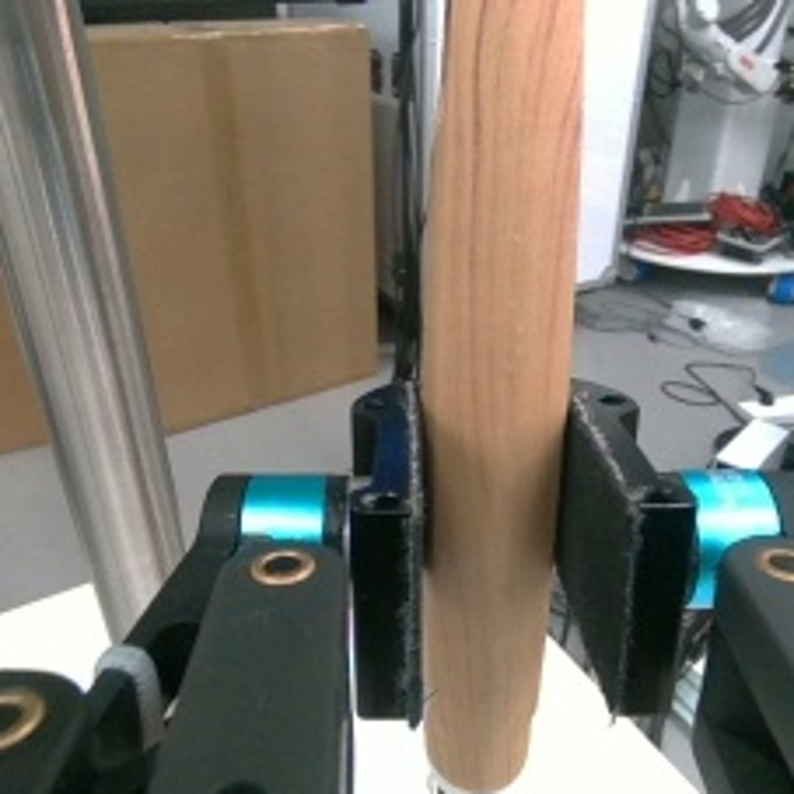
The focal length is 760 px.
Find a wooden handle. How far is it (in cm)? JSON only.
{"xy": [505, 176], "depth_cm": 8.5}
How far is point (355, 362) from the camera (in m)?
2.029
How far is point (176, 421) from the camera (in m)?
1.860
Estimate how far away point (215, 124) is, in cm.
156.4
